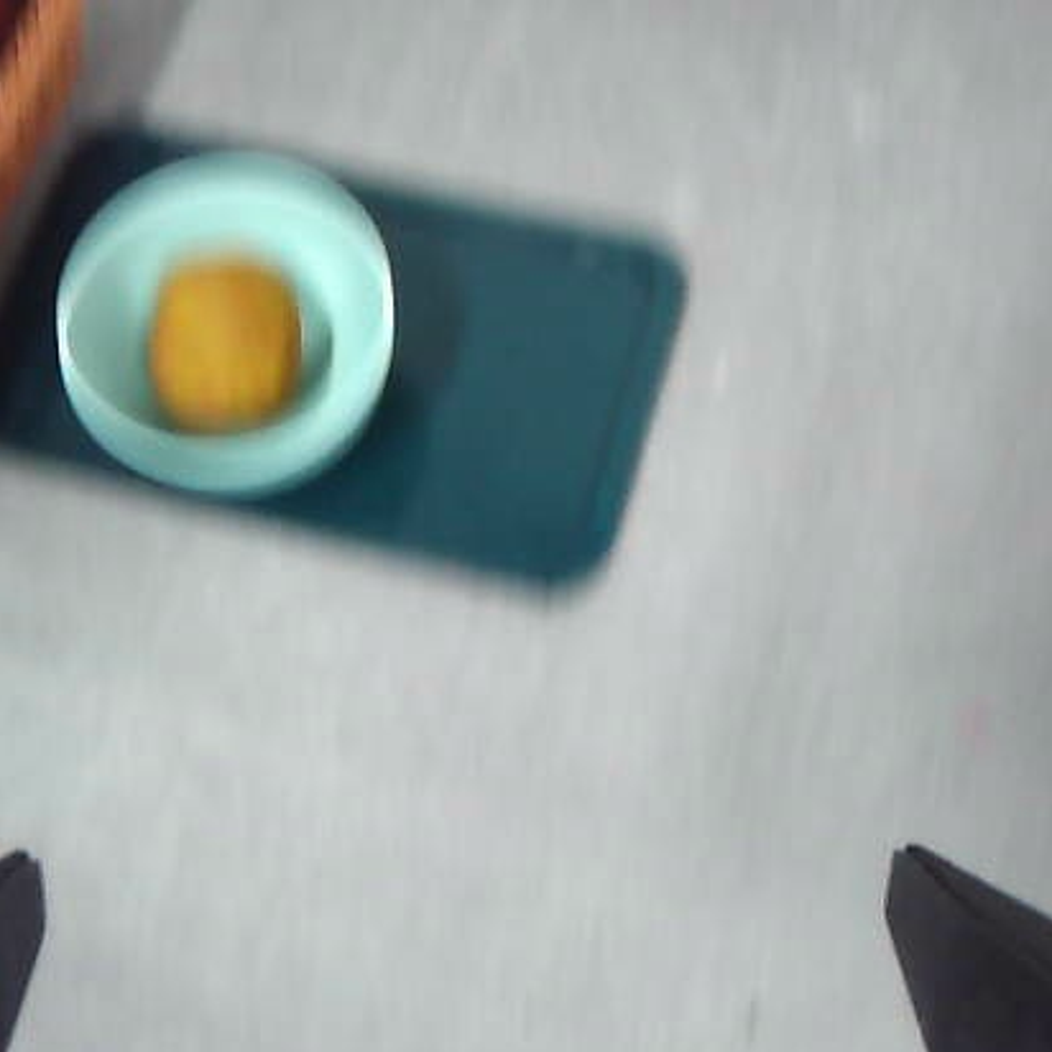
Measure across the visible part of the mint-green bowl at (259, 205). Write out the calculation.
Physical size: about 11.9 cm
Edges: (57, 325), (391, 325)
Size in the image = 391 - 57 = 334 px
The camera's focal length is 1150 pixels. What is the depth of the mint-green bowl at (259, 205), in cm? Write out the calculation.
Distance from the camera = focal length * physical size / size in the image = 1150 * 11.9 / 334 = 41.0 cm
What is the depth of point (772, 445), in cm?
44.7
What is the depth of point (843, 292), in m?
0.464
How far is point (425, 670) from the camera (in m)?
0.429
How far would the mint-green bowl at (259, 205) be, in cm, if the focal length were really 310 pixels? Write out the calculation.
Distance from the camera = focal length * physical size / size in the image = 310 * 11.9 / 334 = 11.0 cm
